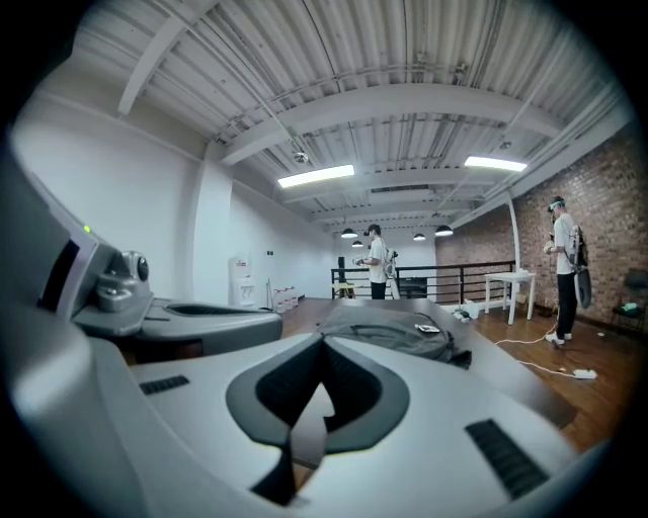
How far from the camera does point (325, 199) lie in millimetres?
4491

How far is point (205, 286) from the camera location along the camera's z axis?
5.693 ft

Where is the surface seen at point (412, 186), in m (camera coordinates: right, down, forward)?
(2.183, -1.743, 3.269)

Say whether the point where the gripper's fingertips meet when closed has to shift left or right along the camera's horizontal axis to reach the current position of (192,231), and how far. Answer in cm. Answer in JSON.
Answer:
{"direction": "left", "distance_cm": 173.2}

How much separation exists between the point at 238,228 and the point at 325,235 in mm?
3974

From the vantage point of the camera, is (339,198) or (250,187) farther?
(339,198)

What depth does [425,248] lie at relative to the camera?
5.079 m

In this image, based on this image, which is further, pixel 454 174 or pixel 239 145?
pixel 454 174

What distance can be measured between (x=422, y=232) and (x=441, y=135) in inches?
159.72

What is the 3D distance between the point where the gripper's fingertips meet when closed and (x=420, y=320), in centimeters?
58.1

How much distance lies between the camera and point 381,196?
3.481 meters

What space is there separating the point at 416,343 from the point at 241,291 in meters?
2.506

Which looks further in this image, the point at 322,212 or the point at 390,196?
the point at 322,212

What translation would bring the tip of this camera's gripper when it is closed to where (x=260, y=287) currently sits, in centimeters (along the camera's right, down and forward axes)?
(-136.2, 61.7, 296.0)

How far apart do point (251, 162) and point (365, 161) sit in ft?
7.284

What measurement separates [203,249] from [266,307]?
192.2 cm

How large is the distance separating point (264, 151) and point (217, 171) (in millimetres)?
883

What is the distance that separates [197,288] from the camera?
5.348ft

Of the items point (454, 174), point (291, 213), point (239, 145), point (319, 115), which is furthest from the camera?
point (291, 213)

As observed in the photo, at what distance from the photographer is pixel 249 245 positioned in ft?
9.341

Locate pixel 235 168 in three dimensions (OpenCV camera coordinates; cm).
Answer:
(-165.5, -163.7, 234.1)

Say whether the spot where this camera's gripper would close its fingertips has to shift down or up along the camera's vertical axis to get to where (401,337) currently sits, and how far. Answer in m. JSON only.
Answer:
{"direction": "down", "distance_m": 0.191}

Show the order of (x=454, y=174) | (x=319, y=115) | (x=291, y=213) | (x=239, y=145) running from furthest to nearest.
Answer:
(x=291, y=213), (x=454, y=174), (x=239, y=145), (x=319, y=115)

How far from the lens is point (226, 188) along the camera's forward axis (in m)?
2.029

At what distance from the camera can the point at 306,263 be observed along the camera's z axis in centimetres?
495.9

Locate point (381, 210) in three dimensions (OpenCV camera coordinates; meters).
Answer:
(1.867, -1.514, 4.731)

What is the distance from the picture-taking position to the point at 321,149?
2319mm
